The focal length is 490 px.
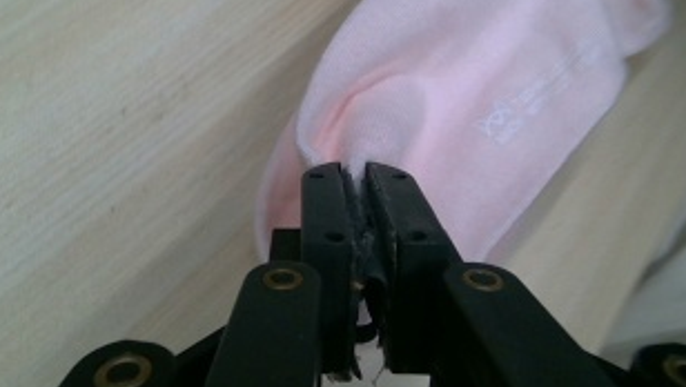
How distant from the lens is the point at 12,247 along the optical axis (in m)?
0.117

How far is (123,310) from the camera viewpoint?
121 mm

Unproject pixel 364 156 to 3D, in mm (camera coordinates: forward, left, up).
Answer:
(100, -4, 8)

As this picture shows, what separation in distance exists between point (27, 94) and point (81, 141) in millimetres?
20

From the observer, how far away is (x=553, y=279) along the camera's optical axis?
16.0cm

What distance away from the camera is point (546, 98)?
0.136m

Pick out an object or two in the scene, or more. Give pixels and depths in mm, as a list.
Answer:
- pink fabric (495, 56): 131 mm

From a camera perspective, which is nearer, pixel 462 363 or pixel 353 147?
pixel 462 363

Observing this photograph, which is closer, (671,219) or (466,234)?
(466,234)

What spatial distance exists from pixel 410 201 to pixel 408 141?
3.1 centimetres

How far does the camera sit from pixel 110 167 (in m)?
0.129

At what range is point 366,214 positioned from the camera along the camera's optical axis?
0.089 metres

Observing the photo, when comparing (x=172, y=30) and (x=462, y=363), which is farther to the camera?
(x=172, y=30)

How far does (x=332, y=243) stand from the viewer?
0.248ft

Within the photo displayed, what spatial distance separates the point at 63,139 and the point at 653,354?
0.137 meters

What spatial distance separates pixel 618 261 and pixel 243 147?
131mm

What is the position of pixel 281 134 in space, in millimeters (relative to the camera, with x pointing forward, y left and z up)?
(146, 19, 18)

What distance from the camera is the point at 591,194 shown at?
6.89 inches
